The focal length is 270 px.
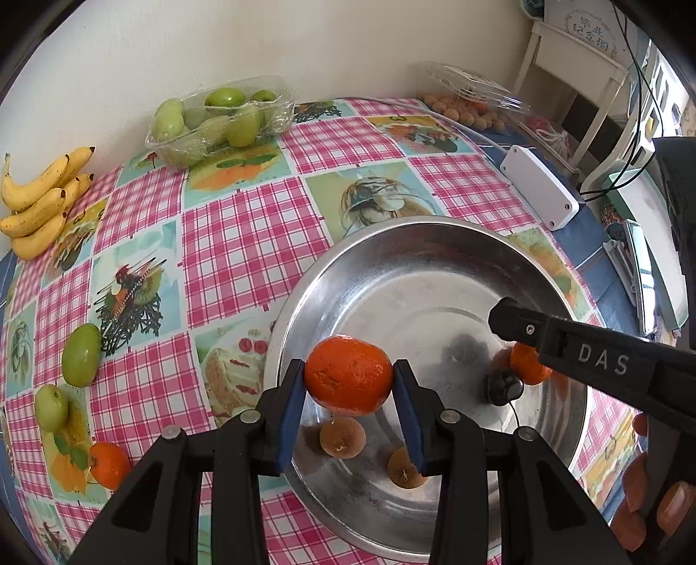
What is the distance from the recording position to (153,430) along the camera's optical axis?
136 mm

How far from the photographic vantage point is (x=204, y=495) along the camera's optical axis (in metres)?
0.121

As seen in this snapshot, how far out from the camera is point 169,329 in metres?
0.169

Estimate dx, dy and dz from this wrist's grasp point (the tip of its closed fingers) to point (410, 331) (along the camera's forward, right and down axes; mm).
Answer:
(51, 45, -12)

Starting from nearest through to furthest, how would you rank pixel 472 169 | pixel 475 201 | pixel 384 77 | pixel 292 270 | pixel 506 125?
pixel 292 270 < pixel 475 201 < pixel 472 169 < pixel 384 77 < pixel 506 125

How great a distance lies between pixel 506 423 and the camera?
0.154 meters

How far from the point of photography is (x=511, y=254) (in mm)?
184

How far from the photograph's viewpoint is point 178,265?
19.3 cm

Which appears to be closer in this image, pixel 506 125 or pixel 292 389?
pixel 292 389

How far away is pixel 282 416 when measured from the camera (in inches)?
3.13

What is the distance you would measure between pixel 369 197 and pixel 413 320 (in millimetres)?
124

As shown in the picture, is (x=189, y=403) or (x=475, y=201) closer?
(x=189, y=403)

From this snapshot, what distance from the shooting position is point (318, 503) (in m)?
0.104

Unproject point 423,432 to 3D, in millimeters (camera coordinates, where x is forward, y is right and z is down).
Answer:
(72, 23, 41)

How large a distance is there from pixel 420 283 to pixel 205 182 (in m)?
0.238

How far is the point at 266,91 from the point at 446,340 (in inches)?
14.90

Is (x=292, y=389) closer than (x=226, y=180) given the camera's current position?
Yes

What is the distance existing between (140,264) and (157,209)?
0.069m

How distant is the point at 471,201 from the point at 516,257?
0.097 metres

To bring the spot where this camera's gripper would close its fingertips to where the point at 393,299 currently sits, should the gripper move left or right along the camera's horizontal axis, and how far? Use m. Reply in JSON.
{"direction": "right", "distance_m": 0.033}

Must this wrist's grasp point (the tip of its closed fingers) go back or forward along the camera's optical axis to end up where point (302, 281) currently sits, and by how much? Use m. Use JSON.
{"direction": "forward", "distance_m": 0.026}

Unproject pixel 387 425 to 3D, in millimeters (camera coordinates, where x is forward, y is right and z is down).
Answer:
(154, 26, 80)

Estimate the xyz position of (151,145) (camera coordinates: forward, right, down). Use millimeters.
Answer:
(194, -210, -165)

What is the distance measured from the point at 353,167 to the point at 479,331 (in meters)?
0.200

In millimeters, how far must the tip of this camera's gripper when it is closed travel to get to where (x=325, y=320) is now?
46

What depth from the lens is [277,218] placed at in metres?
0.219

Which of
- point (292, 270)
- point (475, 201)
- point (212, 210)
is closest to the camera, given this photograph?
point (292, 270)
